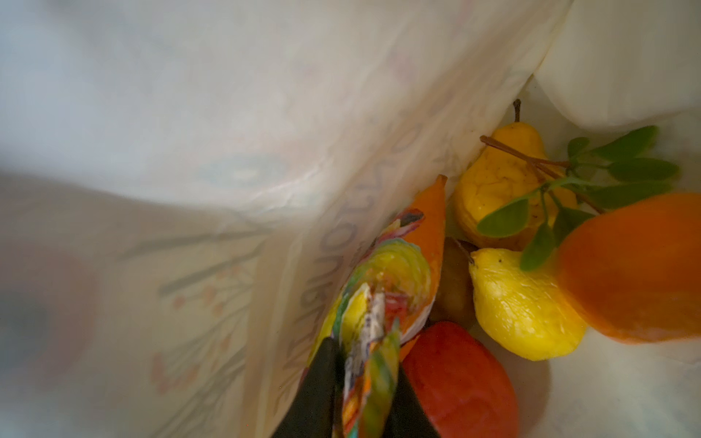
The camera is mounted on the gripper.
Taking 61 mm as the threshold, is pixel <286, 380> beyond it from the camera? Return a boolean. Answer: true
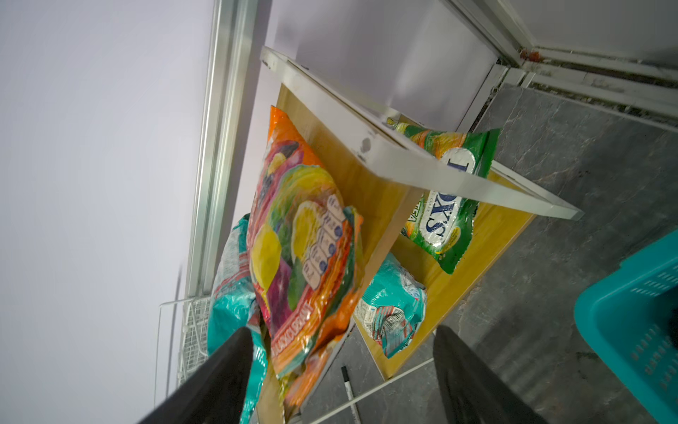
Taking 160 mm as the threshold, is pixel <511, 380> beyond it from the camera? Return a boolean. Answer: true
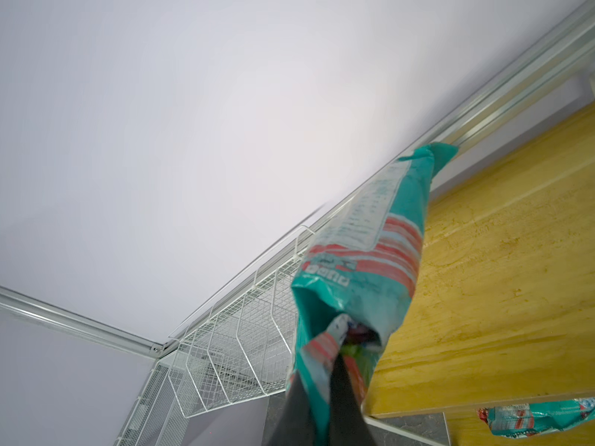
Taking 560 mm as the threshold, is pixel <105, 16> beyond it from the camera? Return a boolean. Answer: false
